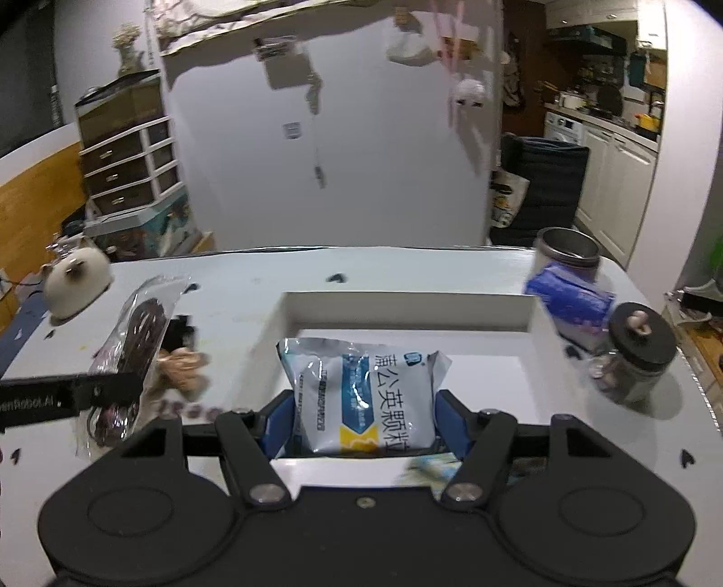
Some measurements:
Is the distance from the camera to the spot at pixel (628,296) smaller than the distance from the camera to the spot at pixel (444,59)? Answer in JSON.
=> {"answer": true}
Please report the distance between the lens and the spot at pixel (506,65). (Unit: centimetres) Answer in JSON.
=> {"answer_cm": 226.7}
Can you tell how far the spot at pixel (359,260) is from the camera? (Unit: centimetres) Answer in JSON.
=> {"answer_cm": 56.2}
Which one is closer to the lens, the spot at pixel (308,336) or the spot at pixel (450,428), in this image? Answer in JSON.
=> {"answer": "spot at pixel (450,428)"}
